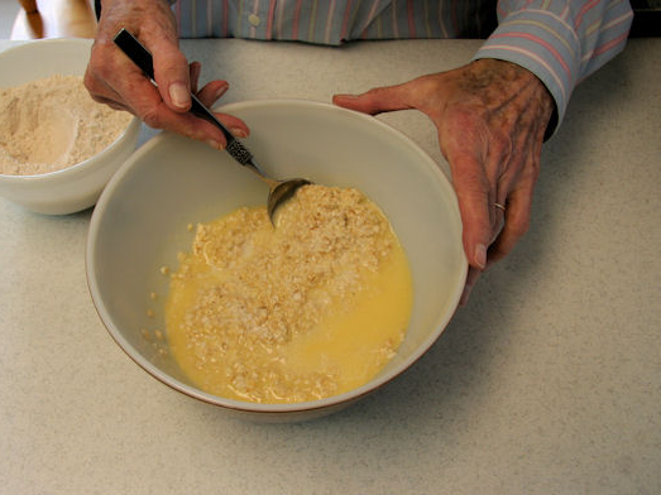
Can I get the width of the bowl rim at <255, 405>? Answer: 25.5 cm
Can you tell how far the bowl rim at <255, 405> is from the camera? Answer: 49.4 cm
